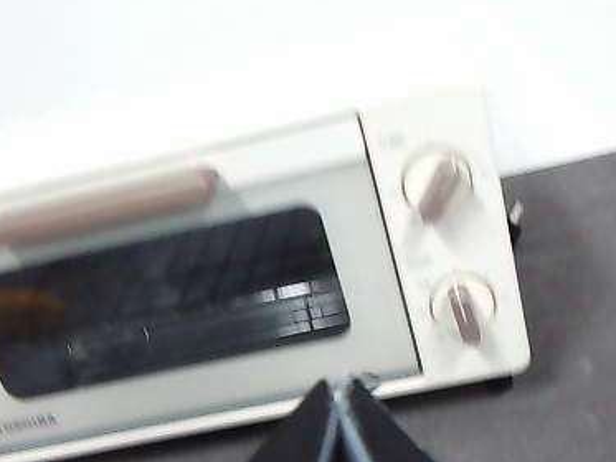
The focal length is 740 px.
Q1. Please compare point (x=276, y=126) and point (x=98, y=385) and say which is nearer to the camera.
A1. Closer: point (x=276, y=126)

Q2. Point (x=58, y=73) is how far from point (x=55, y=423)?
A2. Close to 42 centimeters.

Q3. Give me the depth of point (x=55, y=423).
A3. The depth is 48 centimeters.

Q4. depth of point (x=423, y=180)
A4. Roughly 39 centimeters.

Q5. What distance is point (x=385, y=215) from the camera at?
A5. 40 centimeters, roughly.

